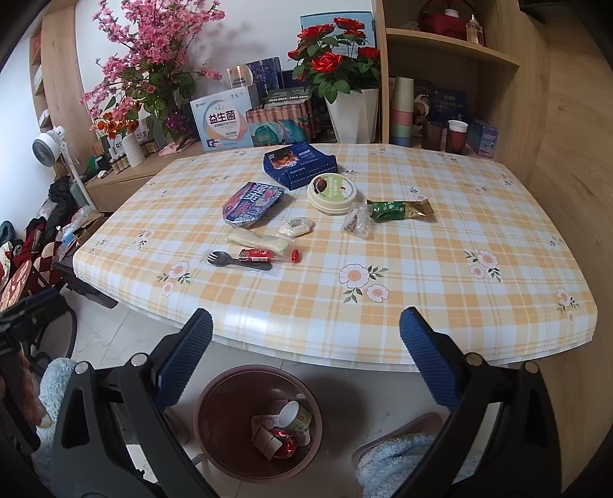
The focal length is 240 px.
Query: Distance of the bin at (230, 402) from the lens (centimeters)?
Result: 46.0 cm
Query: Distance of the green-gold wrapper at (399, 210) from the lens (centimeters)?
Result: 35.2 cm
Query: Distance of the plastic bottle at (257, 255) from the lens (centimeters)?
Result: 32.6 cm
Query: Distance of the colourful pouch at (253, 205) from the lens (centimeters)?
Result: 40.4 cm
Query: Distance of the checked tablecloth at (422, 268) from the lens (centimeters)?
Result: 28.9 cm
Query: Distance of the round lidded tub at (331, 192) from the lens (centimeters)?
Result: 38.7 cm
